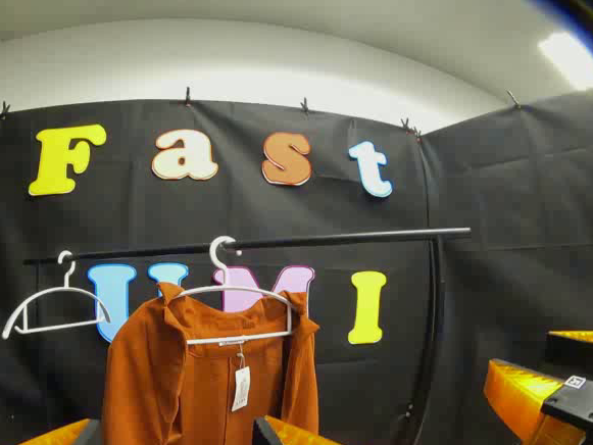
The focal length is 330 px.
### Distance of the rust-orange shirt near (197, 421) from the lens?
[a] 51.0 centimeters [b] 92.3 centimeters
a

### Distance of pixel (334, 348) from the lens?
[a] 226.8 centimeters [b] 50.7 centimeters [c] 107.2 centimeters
c

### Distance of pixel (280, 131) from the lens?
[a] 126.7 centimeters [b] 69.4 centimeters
a

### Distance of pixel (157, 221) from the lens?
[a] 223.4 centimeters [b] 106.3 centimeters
b

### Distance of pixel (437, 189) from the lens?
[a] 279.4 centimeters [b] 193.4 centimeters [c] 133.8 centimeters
c

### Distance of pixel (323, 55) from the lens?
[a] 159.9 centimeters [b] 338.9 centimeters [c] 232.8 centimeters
a

